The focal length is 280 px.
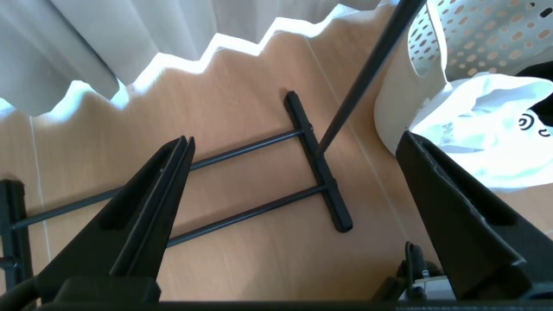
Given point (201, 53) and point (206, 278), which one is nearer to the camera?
point (206, 278)

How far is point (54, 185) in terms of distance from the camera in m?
0.730

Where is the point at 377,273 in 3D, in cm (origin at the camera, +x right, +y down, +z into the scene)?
(25.6, 29.1, 69.1)

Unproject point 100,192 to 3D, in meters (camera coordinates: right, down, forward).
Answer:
(-0.441, 0.097, 0.729)

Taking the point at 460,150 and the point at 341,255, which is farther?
the point at 341,255

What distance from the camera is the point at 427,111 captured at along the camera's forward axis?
0.503 metres

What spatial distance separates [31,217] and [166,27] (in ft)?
1.859

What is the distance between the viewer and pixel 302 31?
36.27 inches

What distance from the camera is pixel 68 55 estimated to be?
24.29 inches

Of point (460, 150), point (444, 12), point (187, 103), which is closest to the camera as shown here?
point (460, 150)

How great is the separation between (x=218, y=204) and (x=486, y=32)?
799mm

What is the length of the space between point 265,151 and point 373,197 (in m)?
0.313

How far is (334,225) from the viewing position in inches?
28.37

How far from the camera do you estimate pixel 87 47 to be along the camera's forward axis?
62.7 cm

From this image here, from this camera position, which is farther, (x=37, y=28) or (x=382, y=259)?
(x=382, y=259)

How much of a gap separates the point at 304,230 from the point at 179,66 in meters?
0.598

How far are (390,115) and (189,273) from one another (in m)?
0.611

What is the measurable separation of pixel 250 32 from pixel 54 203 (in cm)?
69.2

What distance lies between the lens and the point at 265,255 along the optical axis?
2.280 ft

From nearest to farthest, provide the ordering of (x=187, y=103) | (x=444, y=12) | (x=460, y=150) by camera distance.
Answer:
(x=460, y=150) < (x=444, y=12) < (x=187, y=103)

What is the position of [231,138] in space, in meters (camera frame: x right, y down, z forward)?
(-0.115, -0.044, 0.792)

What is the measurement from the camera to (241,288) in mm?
669

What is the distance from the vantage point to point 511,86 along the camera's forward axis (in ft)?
1.470
